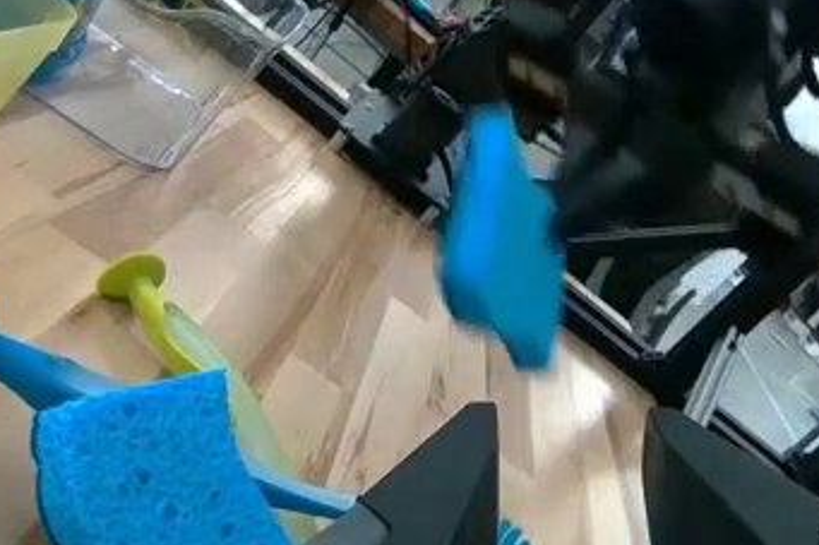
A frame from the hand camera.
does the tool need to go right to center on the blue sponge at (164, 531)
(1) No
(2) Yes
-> (1)
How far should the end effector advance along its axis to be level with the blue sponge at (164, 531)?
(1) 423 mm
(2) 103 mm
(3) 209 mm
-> (2)
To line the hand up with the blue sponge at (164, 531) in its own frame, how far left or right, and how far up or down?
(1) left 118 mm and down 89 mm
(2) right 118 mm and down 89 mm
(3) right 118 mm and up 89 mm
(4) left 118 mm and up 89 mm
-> (1)
